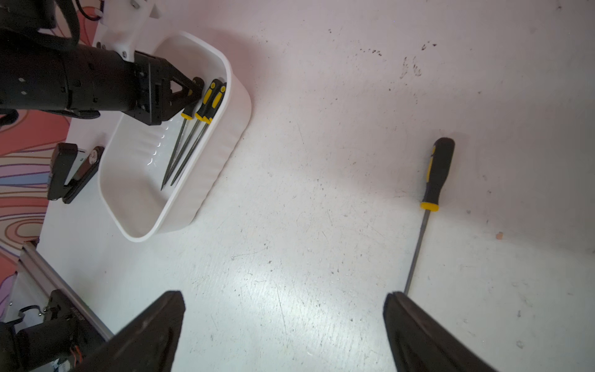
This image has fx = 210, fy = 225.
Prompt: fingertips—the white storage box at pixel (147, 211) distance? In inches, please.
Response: About 12.7 inches

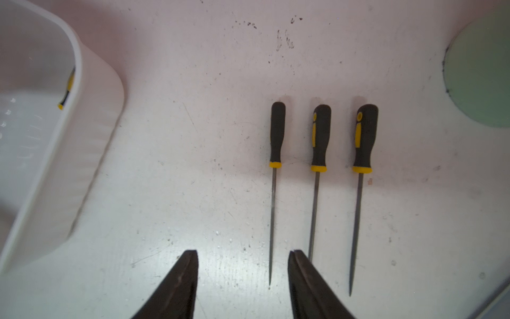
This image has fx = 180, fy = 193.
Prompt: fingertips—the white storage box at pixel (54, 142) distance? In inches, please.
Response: About 7.3 inches

